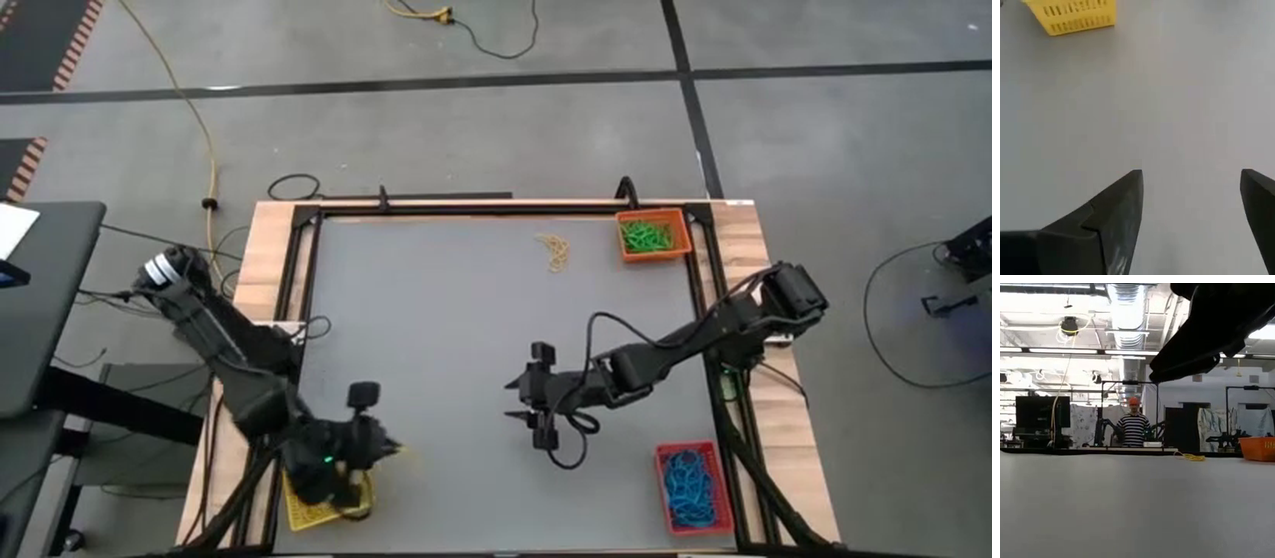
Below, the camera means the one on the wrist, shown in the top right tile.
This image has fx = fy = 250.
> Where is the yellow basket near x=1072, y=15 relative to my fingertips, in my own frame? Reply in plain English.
Move 0.132 metres left, 0.091 metres up and 0.242 metres forward.
